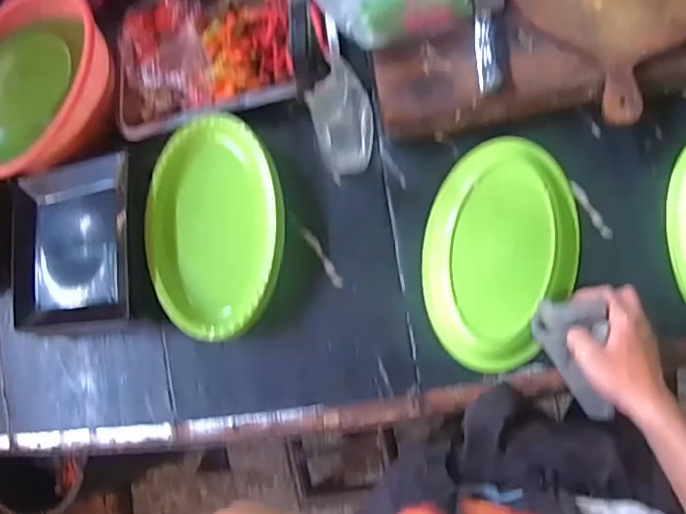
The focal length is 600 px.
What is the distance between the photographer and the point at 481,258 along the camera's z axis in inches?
23.63

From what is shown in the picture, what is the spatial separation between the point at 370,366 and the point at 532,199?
24.5 cm

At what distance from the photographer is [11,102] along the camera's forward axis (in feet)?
2.14

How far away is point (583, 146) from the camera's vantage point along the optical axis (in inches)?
24.41

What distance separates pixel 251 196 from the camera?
0.64 m

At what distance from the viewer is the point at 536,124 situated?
0.63 meters

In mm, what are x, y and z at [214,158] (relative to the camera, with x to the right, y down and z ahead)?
(-146, -108, 654)

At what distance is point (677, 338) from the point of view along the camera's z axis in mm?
579

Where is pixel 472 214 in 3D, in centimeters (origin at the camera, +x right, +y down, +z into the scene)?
(13.4, -4.4, 61.1)

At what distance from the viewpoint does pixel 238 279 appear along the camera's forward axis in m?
0.63

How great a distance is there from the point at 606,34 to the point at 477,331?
1.156 feet

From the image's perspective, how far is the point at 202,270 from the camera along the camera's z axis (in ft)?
2.13

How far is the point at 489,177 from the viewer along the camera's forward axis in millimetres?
609

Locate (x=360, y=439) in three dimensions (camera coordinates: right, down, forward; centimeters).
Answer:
(3.2, 42.4, 135.5)
